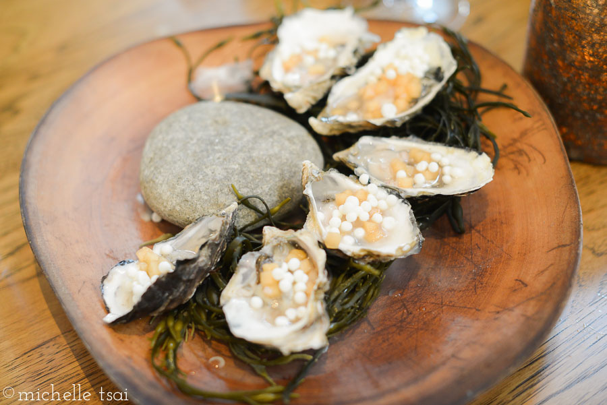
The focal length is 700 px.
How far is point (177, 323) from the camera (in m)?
0.314
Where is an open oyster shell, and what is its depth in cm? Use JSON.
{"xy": [417, 166], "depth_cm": 35.2}
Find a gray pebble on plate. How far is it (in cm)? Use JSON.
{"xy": [223, 160], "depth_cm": 35.7}
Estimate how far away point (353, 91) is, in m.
0.394
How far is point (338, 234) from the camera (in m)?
0.322
